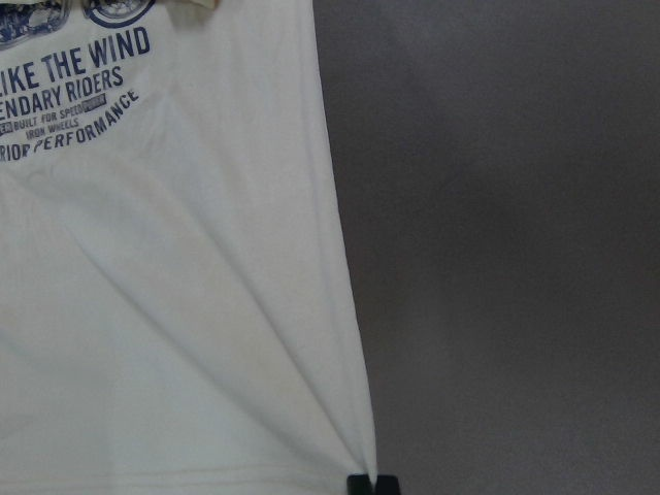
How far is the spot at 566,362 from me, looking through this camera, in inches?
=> 11 in
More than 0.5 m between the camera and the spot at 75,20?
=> no
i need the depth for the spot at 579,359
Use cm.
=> 28 cm
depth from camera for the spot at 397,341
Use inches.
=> 12 in
